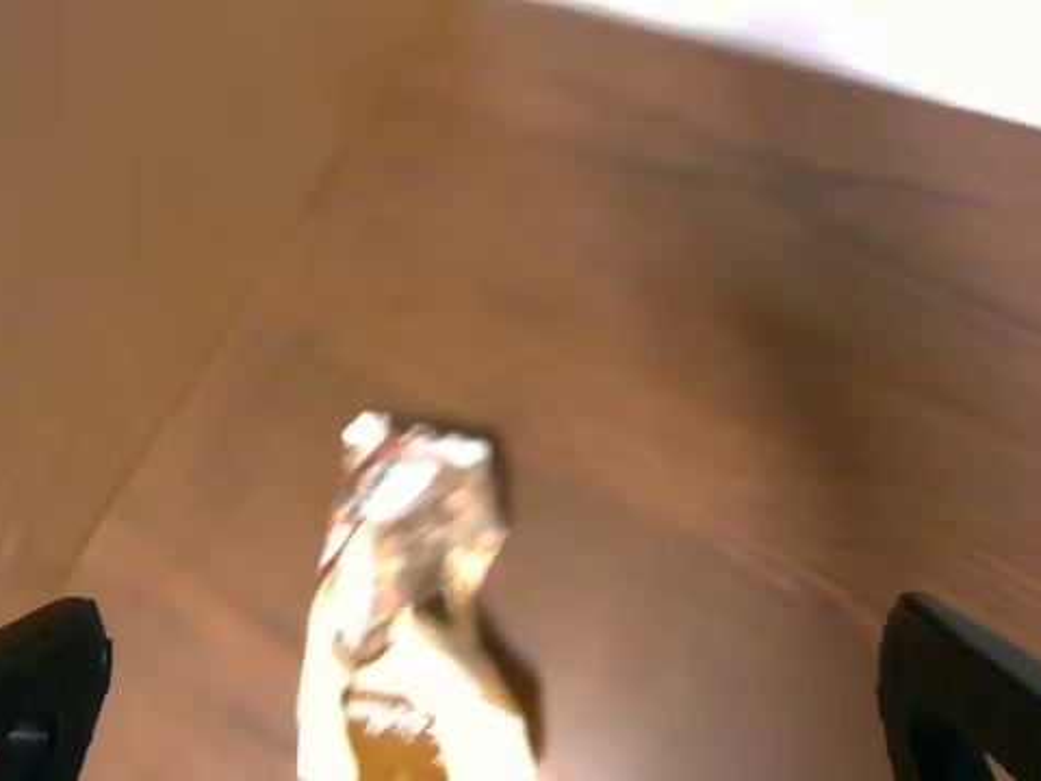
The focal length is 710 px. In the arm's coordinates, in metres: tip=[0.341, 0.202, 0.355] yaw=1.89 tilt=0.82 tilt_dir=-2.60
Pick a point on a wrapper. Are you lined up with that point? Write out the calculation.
Wrapper: at (408, 714)
Where the gripper would land if lowered straight down: (570, 640)
Error right in the image ≈ -0.091 m
Error up in the image ≈ -0.042 m
Image right, in the arm's axes = (cos(yaw), sin(yaw)) = (cos(1.89), sin(1.89)) = (-0.314, 0.949)
Image up, in the arm's axes = (-sin(yaw), cos(yaw)) = (-0.949, -0.314)
Move = error right × image right + error up × image up = -0.091 × (-0.314, 0.949) + (-0.042) × (-0.949, -0.314) = (0.068, -0.073) m
Goal = tip + move = (0.341, 0.202) + (0.068, -0.073) = (0.409, 0.129) m
Length of the move = √(0.068² + (-0.073)²) = 0.100 m
Lined up (within 0.02 m)? 0.100 ≥ 0.02, so no
